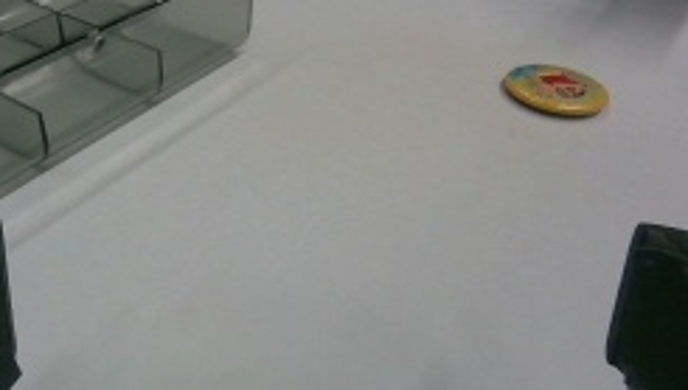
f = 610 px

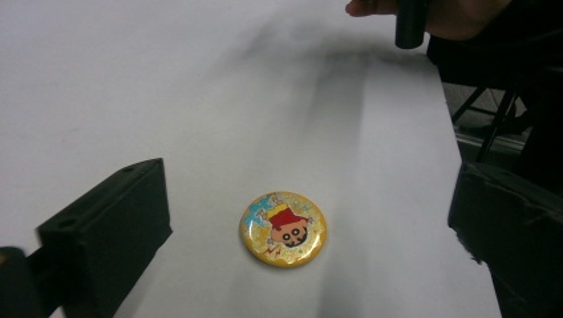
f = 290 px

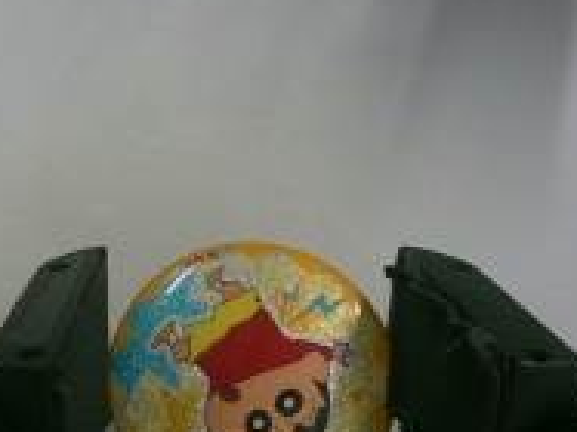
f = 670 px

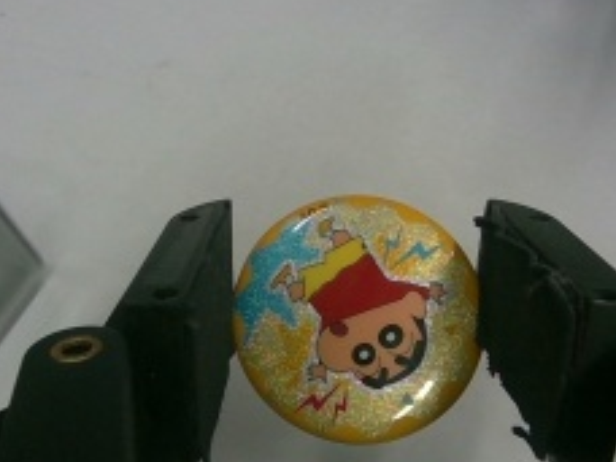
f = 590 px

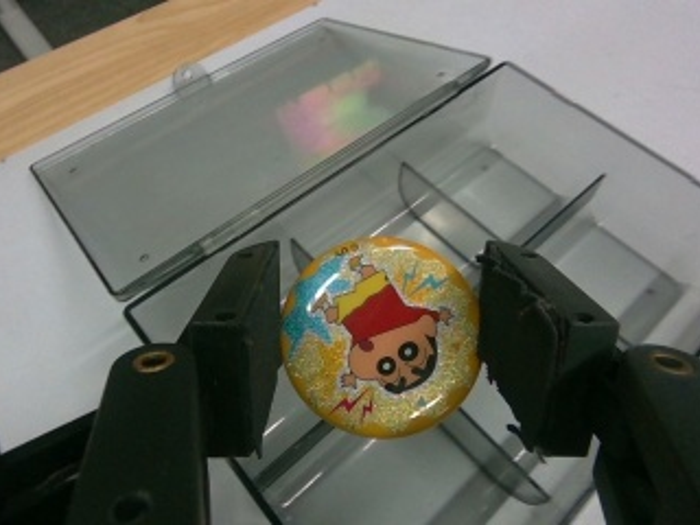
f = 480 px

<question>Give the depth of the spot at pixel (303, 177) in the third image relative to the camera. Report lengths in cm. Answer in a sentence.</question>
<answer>The camera's distance to the spot at pixel (303, 177) in the third image comes out to 17.4cm.</answer>
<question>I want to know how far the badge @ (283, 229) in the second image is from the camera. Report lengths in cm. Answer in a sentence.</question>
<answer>The badge @ (283, 229) in the second image sits 14.6cm from the camera.</answer>
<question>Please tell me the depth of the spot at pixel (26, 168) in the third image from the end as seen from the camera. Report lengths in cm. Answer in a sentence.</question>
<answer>In camera coordinates, the spot at pixel (26, 168) in the third image from the end has a depth of 16.7cm.</answer>
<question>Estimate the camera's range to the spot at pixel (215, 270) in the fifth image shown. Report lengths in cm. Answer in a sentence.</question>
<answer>The range from the camera to the spot at pixel (215, 270) in the fifth image shown is 15.7cm.</answer>
